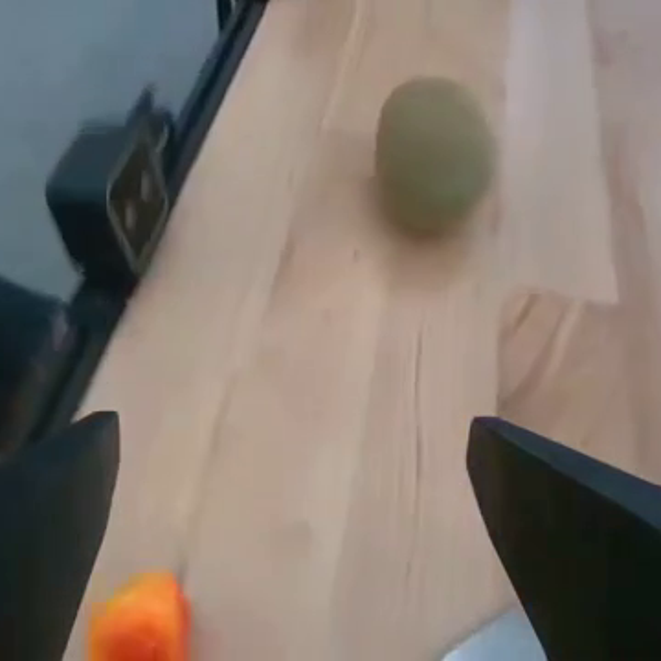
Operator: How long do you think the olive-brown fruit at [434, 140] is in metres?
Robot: roughly 0.066 metres
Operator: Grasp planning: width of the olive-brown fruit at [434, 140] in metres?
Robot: roughly 0.046 metres
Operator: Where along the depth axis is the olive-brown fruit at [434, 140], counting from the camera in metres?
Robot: roughly 0.236 metres
